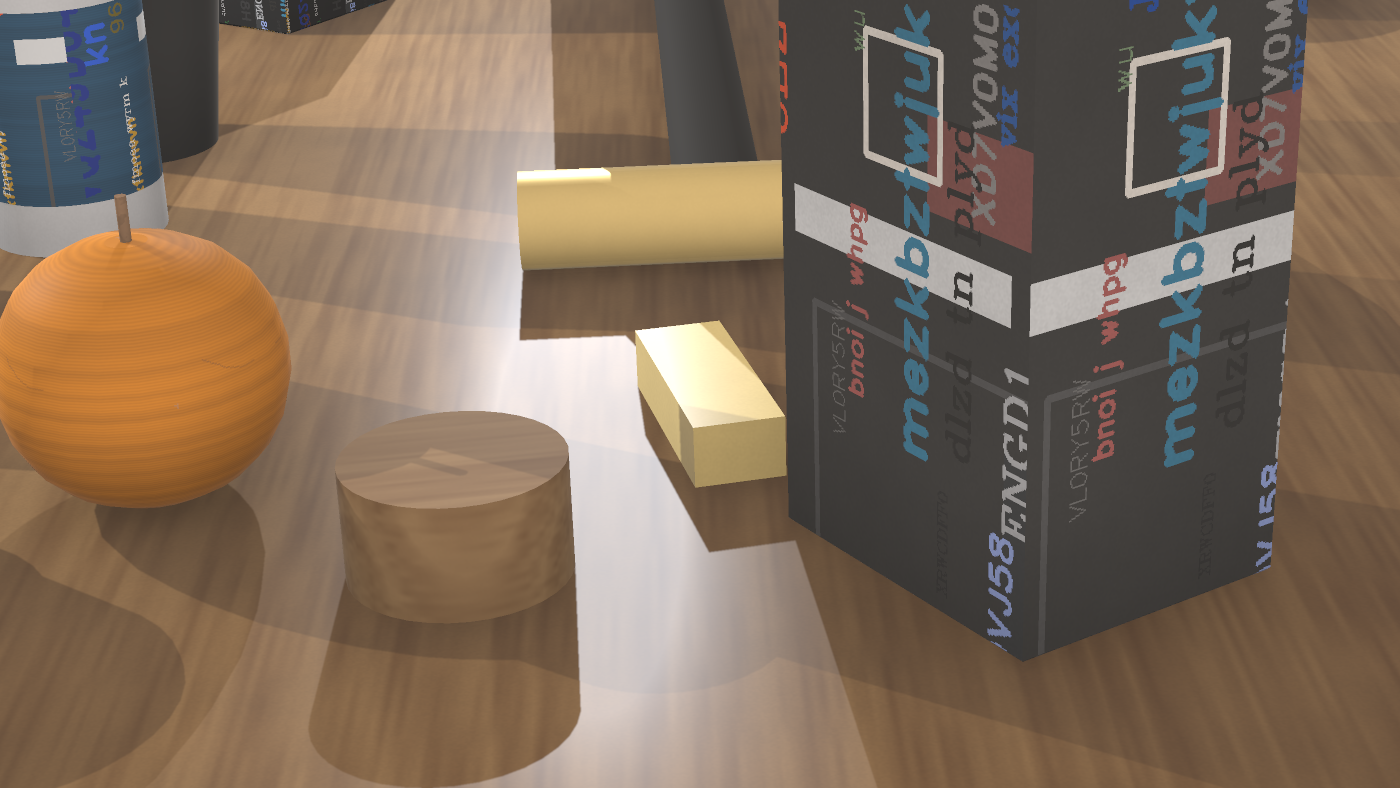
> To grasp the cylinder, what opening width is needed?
About 4.6 cm.
